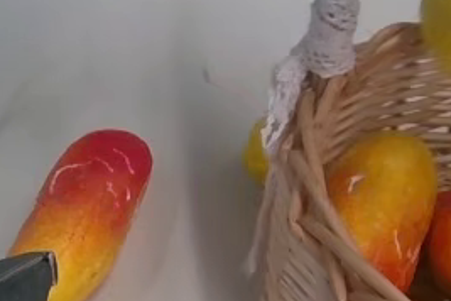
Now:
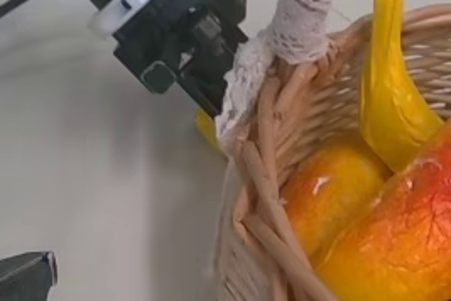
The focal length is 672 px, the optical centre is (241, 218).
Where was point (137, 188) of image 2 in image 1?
[180, 195]
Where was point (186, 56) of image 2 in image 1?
moved
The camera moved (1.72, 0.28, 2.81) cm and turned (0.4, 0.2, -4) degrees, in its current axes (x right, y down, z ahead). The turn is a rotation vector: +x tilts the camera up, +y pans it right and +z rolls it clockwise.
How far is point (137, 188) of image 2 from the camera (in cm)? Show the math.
Same point in image 1: (180, 195)
Lens distortion: small
Corrected for the turn = (180, 195) rotated by (-0.4, -0.2, 4) degrees = (179, 195)
Parallax in x = 179 - 137 = 42 px
Pixels from centre = 179 - 241 = -62 px
Depth = (focal length · move right - pixels from centre · move ahead) / parallax = (672 · 1.72 - (-62) · 2.81) / 42 = (1155.84 - (-174.22)) / 42 = 1330.06 / 42 = 31.7 cm
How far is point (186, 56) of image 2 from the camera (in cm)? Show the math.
Same point in image 1: it moved, so can't triangulate
Estimated depth ≈ 27.8 cm
